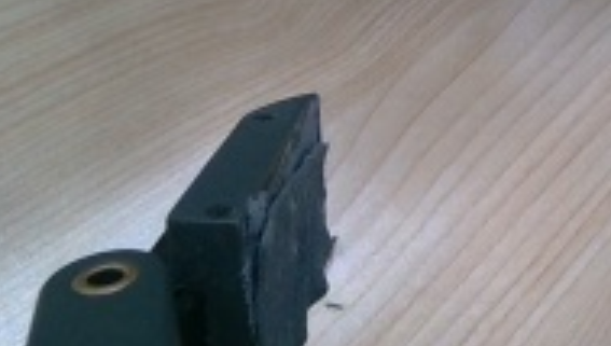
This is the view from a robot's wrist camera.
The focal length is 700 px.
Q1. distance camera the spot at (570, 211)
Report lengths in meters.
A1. Around 0.197 meters.

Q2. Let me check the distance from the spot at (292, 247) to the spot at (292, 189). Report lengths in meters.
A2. Around 0.007 meters.

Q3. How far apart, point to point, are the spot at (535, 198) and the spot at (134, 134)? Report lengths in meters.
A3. Around 0.111 meters.

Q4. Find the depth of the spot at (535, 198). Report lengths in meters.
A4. Around 0.197 meters.

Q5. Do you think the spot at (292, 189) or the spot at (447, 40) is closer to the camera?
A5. The spot at (292, 189).

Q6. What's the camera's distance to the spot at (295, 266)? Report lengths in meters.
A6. Around 0.093 meters.

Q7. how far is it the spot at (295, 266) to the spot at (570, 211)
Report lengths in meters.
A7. Around 0.131 meters.

